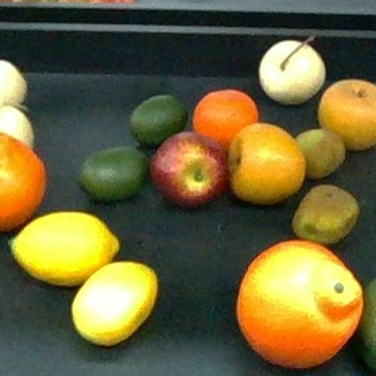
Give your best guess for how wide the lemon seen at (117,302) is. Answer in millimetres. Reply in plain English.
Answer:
In reality, the lemon seen at (117,302) is 82 millimetres wide.
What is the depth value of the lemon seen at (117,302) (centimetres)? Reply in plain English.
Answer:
In this image, the depth of the lemon seen at (117,302) is roughly 53.7 centimetres.
